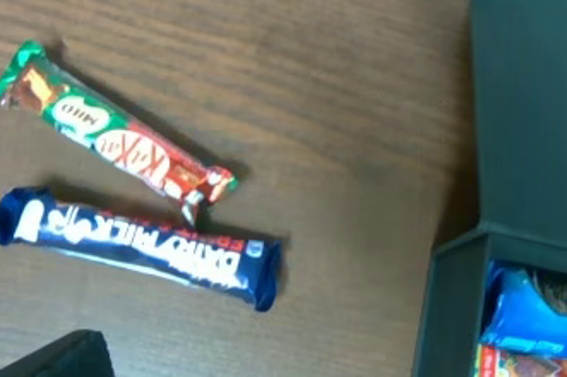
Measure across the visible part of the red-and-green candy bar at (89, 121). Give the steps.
True size ≈ 13.4 cm
Edges: (6, 66), (212, 203)
Apparent size = sqrt((212 - 6)^2 + (203 - 66)^2) = 247 px
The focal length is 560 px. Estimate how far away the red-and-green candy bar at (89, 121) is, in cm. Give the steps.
Distance from the camera = focal length * true size / apparent size = 560 * 13.4 / 247 = 30.4 cm
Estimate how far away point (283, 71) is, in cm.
33.7
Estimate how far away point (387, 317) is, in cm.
30.9
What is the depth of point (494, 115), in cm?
29.5
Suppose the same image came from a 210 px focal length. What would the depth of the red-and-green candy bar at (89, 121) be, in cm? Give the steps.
Distance from the camera = focal length * true size / apparent size = 210 * 13.4 / 247 = 11.4 cm
